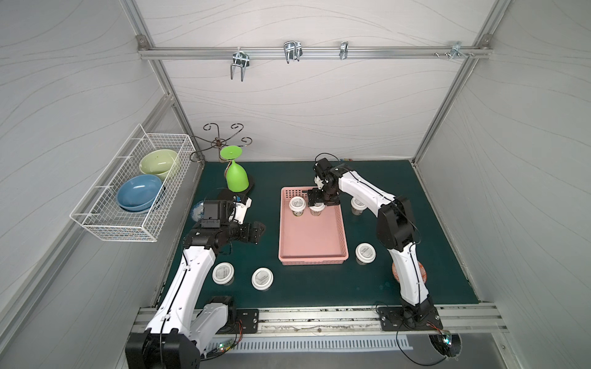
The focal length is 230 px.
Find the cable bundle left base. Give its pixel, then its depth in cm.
(228, 343), 70.0 cm
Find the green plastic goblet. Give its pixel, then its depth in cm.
(237, 179), 85.4 cm
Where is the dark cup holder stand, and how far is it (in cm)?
(218, 142), 85.1 cm
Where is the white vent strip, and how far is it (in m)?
(277, 343), 0.713 m
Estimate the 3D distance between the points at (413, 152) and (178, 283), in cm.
123.4
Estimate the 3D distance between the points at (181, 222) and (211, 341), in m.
0.540
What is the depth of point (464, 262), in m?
0.934
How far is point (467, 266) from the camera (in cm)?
92.1
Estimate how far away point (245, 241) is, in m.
0.701
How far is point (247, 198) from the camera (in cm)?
73.9
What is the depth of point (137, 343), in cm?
37.4
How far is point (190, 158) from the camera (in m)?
0.780
